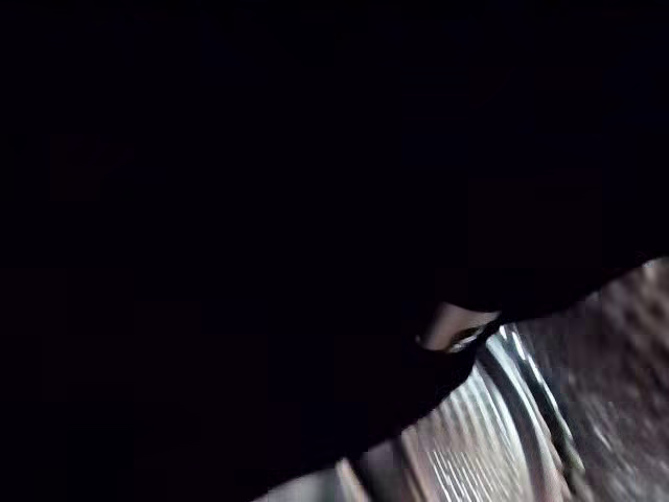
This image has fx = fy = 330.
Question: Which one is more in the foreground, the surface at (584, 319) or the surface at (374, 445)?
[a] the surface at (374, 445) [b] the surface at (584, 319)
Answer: [a] the surface at (374, 445)

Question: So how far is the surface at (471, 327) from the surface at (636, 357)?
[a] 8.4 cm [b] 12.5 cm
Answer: [a] 8.4 cm

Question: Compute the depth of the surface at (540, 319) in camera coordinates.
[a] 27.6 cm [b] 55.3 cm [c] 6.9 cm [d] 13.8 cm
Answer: [d] 13.8 cm

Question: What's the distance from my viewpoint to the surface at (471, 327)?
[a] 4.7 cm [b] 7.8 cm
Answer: [b] 7.8 cm

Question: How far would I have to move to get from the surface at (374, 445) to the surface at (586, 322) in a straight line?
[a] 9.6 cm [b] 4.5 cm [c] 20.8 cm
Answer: [a] 9.6 cm

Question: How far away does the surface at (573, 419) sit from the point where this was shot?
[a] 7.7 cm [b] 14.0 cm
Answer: [b] 14.0 cm

